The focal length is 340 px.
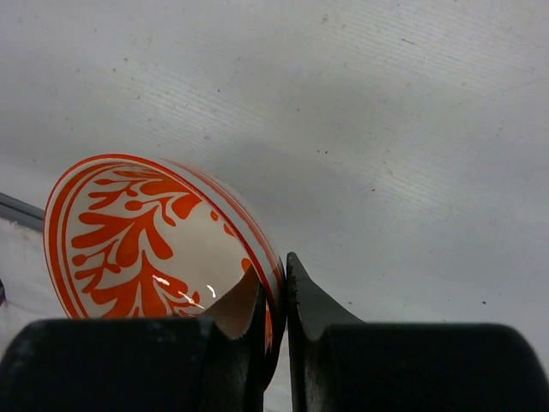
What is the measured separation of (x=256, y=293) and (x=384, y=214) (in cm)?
22.2

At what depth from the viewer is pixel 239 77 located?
0.276 metres

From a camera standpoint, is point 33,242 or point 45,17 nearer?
point 45,17

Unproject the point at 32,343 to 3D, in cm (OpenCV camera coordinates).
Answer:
(-2.5, 1.3, 3.3)

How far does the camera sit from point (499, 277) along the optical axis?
297 millimetres

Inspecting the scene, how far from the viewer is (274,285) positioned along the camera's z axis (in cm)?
11.6

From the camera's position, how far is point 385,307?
0.333 meters

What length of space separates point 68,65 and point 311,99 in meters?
0.223

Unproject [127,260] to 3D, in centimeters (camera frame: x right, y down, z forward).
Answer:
(-7.8, 2.5, 17.1)

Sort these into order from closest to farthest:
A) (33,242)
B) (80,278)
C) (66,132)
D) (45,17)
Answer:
(80,278) < (45,17) < (66,132) < (33,242)

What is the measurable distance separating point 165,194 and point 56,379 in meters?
0.139

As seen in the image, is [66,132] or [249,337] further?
[66,132]

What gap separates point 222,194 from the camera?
0.121 meters

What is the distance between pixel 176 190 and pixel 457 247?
24.8 cm

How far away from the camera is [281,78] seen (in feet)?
0.885

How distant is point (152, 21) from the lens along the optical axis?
27.2 cm

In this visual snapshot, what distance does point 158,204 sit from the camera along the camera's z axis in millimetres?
166

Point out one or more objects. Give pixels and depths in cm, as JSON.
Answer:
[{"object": "orange-and-white patterned bowl", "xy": [145, 227], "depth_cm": 17.1}]
